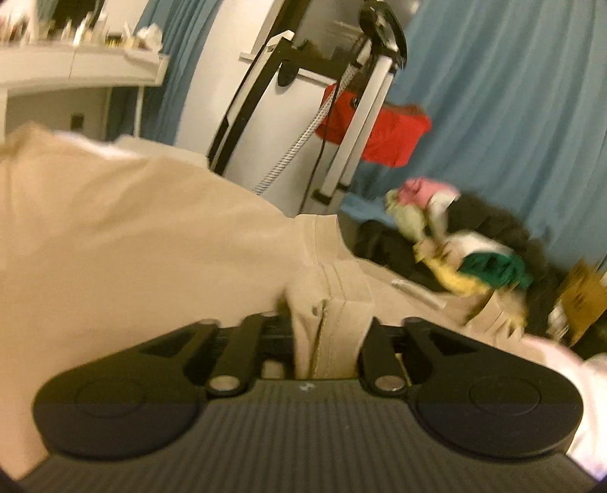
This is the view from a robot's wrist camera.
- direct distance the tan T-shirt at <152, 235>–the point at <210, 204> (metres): 0.048
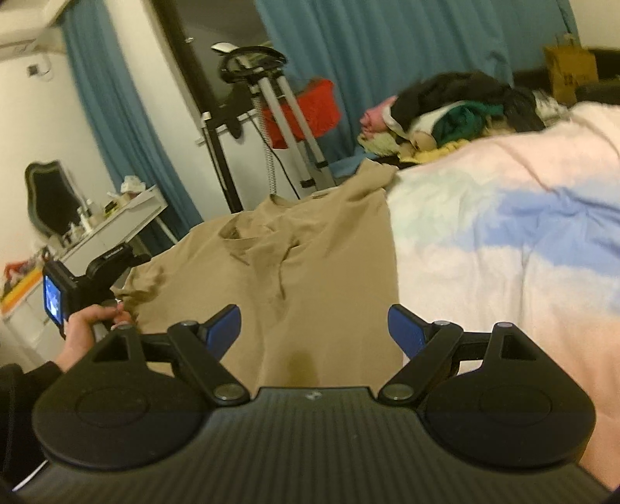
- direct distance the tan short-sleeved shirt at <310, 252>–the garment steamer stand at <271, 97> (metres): 0.746
